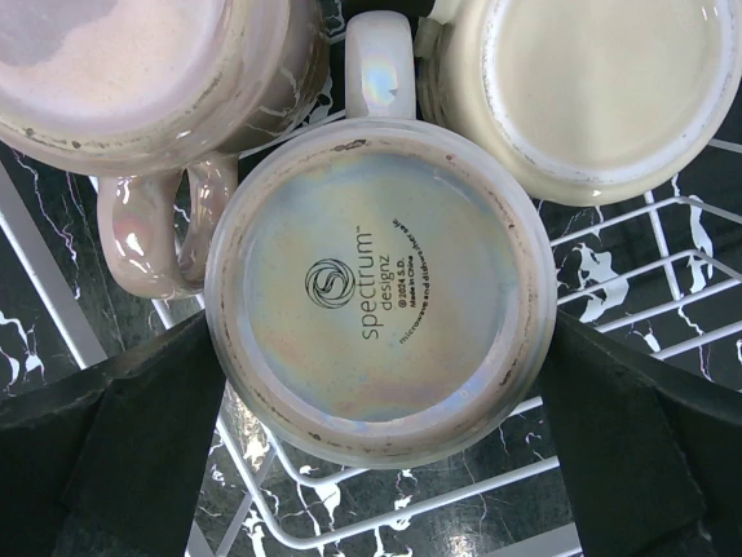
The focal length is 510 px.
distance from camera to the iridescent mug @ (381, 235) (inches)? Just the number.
4.7

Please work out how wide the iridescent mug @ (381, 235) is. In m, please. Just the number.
0.079

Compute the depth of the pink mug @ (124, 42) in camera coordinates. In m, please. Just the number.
0.104

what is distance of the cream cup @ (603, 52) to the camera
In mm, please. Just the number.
135

